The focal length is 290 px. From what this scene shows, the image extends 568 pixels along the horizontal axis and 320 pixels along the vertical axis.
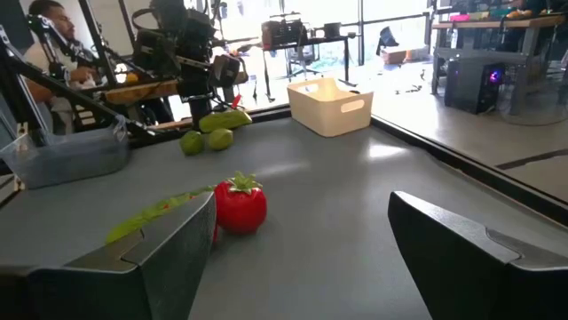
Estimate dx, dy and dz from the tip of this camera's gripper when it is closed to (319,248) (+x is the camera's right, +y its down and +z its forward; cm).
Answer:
(3.0, 7.9, 21.3)

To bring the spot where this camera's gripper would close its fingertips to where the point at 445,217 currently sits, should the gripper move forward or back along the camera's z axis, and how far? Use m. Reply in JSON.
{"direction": "back", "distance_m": 0.027}

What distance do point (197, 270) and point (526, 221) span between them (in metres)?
0.380

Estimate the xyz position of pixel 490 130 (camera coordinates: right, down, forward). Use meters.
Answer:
(1.775, -0.260, 2.453)

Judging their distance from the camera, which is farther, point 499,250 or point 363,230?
point 363,230

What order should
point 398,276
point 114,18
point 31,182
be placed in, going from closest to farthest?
point 398,276
point 31,182
point 114,18

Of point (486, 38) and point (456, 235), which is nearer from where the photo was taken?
point (456, 235)

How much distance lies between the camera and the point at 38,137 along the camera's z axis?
58.1cm

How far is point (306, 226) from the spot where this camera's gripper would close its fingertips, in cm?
26.0

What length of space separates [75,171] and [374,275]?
58.9 centimetres

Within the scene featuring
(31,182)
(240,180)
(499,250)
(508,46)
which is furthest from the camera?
(508,46)

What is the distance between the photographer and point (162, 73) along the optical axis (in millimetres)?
491

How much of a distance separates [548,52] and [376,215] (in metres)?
3.292

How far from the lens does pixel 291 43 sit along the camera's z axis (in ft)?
10.589

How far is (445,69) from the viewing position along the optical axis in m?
3.314

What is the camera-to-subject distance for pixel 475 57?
2.797 metres

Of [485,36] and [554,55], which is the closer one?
[554,55]

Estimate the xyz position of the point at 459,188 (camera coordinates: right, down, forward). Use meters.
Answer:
(0.240, 0.038, 0.391)

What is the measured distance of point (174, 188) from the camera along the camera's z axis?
497mm

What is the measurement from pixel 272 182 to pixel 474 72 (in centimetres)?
311.2

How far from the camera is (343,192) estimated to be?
419 millimetres

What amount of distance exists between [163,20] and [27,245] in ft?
1.377

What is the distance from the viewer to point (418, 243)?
89mm

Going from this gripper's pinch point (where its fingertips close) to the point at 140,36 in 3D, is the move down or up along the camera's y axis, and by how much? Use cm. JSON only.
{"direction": "up", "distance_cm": 22.4}

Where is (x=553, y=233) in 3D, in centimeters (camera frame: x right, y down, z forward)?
(28.3, 7.6, 30.0)

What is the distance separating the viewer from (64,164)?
1.842 feet

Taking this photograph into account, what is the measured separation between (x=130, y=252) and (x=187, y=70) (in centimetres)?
53.2
